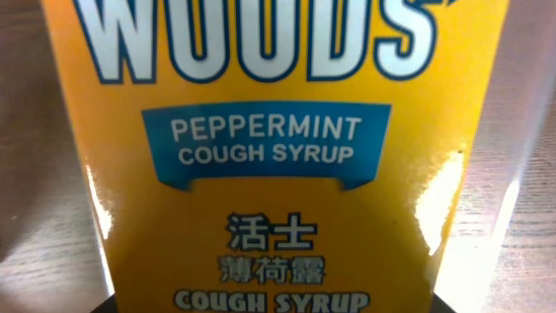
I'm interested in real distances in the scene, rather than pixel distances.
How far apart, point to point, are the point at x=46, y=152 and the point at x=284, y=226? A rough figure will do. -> My estimate is 21 cm.
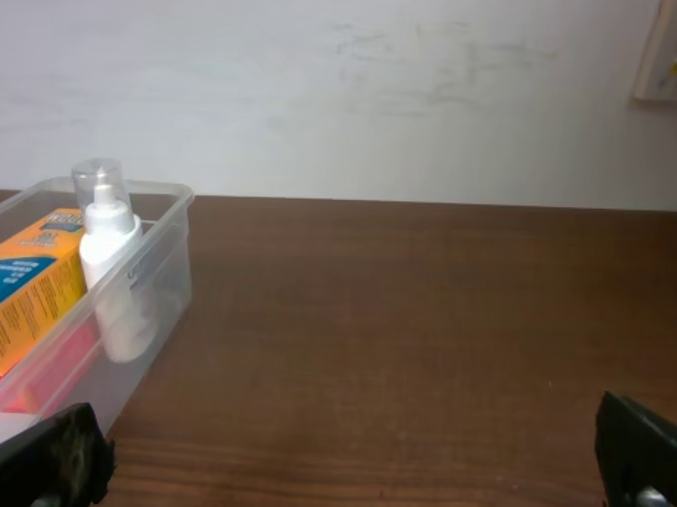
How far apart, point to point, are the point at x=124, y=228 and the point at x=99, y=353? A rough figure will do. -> My estimate is 9 cm.
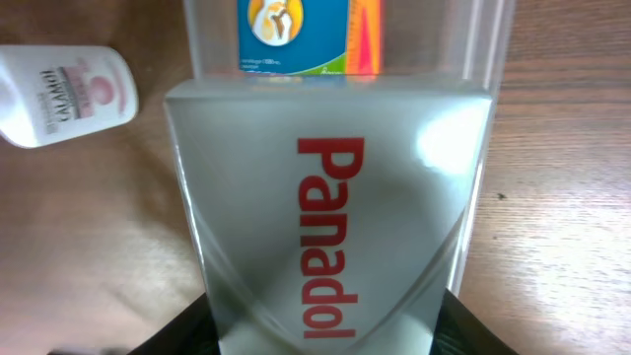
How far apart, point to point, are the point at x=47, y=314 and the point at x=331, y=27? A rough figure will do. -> My estimate is 54 cm.
